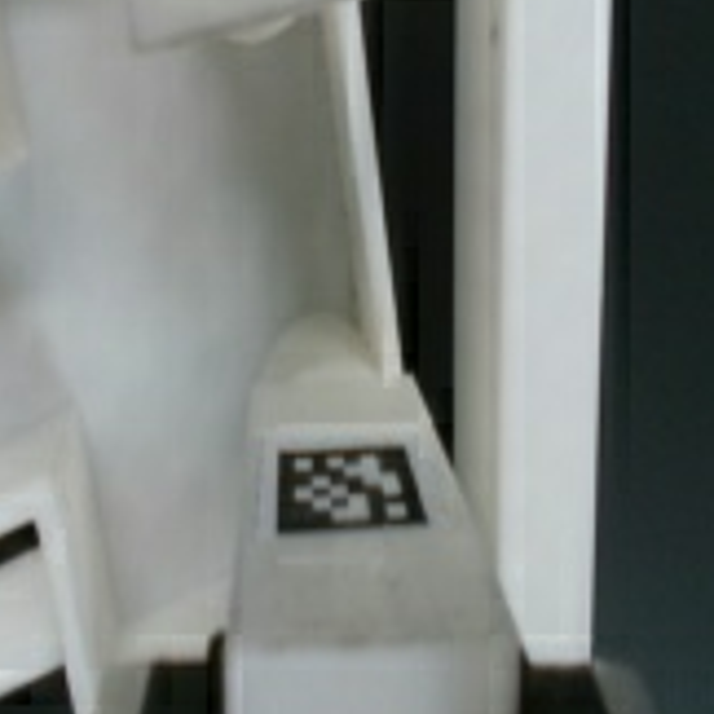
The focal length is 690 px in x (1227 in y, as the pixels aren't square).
Depth comparison of the surface at x=143, y=685 and the surface at x=262, y=240: the farther is the surface at x=262, y=240.
The direct distance between the surface at x=63, y=341 and the surface at x=262, y=240 works out to 4.5 cm.
The nearer to the camera, of the surface at x=606, y=539 and the surface at x=513, y=491, is the surface at x=513, y=491.
Between the surface at x=513, y=491 and the surface at x=143, y=685, the distance is 8.4 cm.
The z-distance from the camera to the surface at x=495, y=464 is 14.2 cm.
The camera's distance to the surface at x=297, y=196 comes out to 15.3 cm.
The surface at x=63, y=341 has a depth from the camera of 14.8 cm.
From the surface at x=297, y=196 to the surface at x=606, y=539 it is 9.2 cm.
